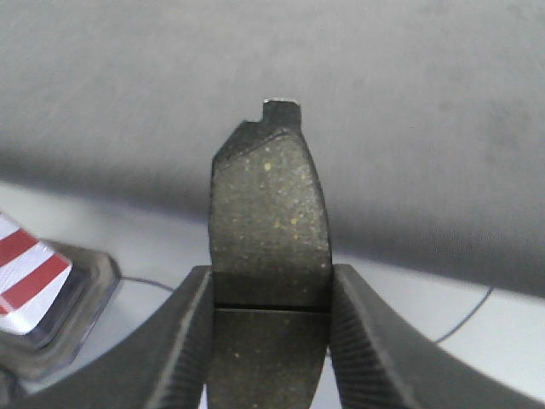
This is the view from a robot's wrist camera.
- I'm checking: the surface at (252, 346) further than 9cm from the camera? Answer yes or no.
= Yes.
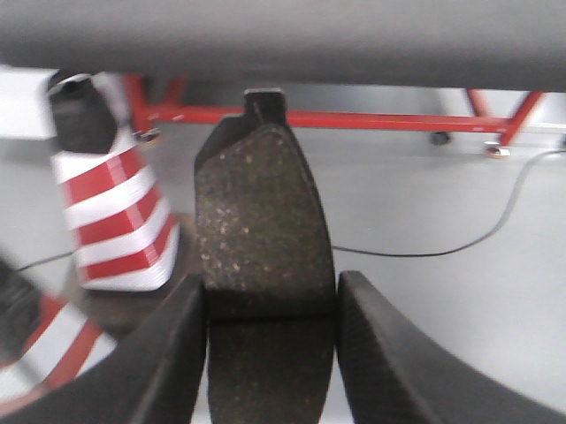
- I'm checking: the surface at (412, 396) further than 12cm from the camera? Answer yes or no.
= No.
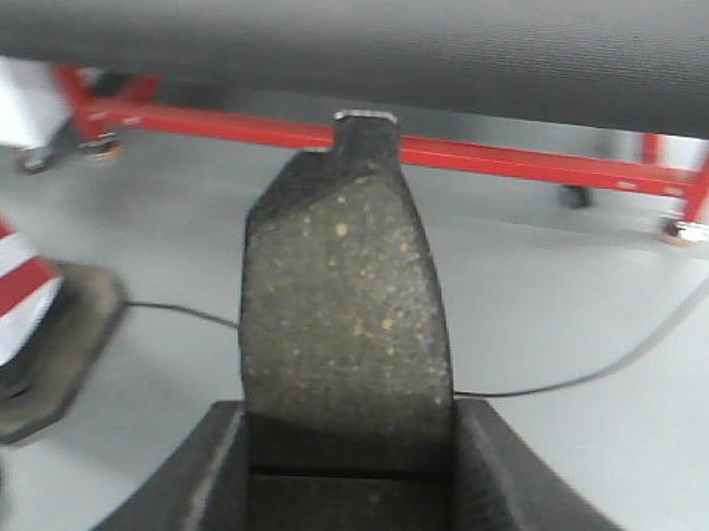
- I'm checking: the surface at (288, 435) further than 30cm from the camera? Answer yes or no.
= No.
